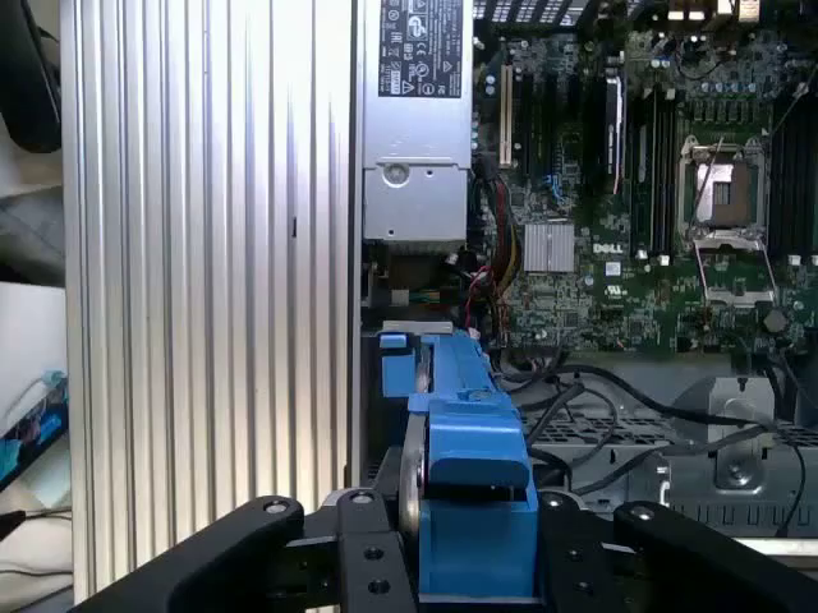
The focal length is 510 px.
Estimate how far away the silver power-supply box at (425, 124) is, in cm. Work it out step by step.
True size: about 6.4 cm
Edge pixels: (363, 124), (469, 125)
Size in the image = sqrt((469 - 363)^2 + (125 - 124)^2) = 106 px
Distance from the camera = focal length * true size / size in the image = 510 * 6.4 / 106 = 30.8 cm
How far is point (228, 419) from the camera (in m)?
0.474
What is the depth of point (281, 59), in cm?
46.6
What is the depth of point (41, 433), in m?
0.542
